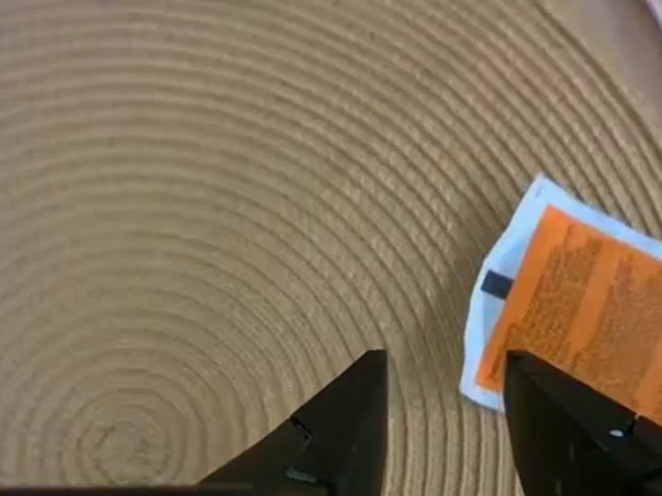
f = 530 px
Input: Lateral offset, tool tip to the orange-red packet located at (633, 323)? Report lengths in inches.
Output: Right 2.2 in.
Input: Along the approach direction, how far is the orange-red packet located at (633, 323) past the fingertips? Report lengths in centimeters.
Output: 4.4 cm.
